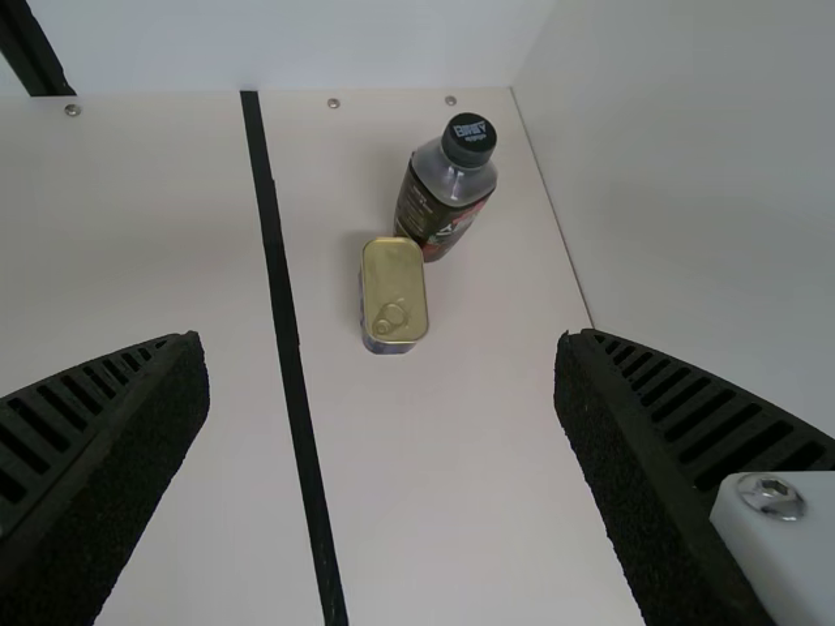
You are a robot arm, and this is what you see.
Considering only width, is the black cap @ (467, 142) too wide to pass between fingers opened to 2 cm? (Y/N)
Y

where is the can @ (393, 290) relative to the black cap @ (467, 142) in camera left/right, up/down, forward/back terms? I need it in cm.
5.9 to the left / 10.6 down / 7.4 forward

